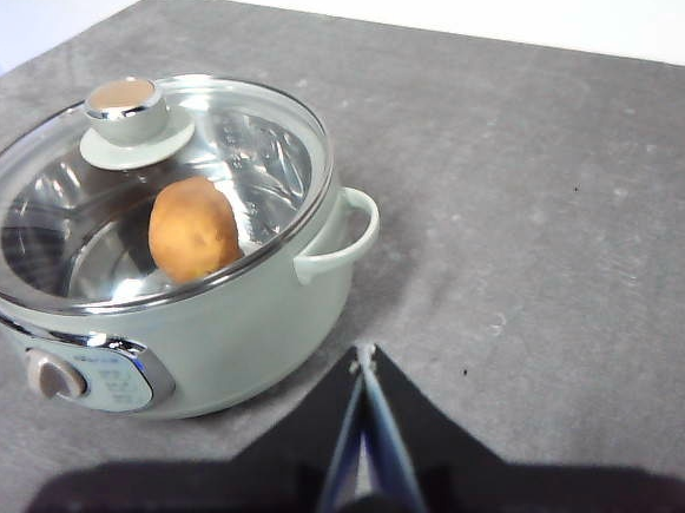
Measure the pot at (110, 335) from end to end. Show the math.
True span ≈ 22.1 cm
Edge pixels: (10, 340), (330, 151)
Apparent span = √((330 - 10)² + (340 - 151)²) = 372 px
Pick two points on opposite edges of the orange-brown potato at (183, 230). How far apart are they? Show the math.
True span ≈ 6.0 cm
Edge pixels: (149, 242), (233, 214)
Apparent span = √((233 - 149)² + (242 - 214)²) = 89 px
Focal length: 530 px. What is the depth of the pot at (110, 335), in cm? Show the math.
Depth = focal length · true span / apparent span = 530 · 22.1 / 372 = 31.5 cm
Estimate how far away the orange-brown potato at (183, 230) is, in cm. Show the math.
Depth = focal length · true span / apparent span = 530 · 6.0 / 89 = 35.7 cm
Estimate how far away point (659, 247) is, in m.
0.457
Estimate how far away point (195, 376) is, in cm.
32.4
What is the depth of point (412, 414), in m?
0.094
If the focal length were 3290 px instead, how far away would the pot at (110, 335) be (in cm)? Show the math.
Depth = focal length · true span / apparent span = 3290 · 22.1 / 372 = 195.5 cm
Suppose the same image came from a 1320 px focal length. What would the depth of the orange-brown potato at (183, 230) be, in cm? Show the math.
Depth = focal length · true span / apparent span = 1320 · 6.0 / 89 = 89.0 cm
